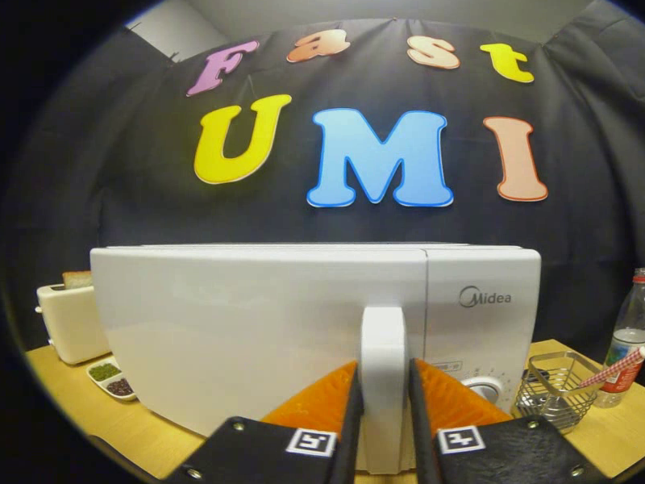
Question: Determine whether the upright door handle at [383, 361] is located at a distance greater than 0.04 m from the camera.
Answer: yes

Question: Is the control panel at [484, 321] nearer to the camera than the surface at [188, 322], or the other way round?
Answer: The control panel at [484, 321] is closest.

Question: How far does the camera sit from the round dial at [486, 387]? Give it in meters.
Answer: I'd say 0.106 m.

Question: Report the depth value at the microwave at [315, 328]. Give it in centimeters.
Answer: 13.2 cm or so.

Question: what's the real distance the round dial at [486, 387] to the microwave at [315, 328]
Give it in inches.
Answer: Just about 4.2 in.

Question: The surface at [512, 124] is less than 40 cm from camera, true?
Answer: no

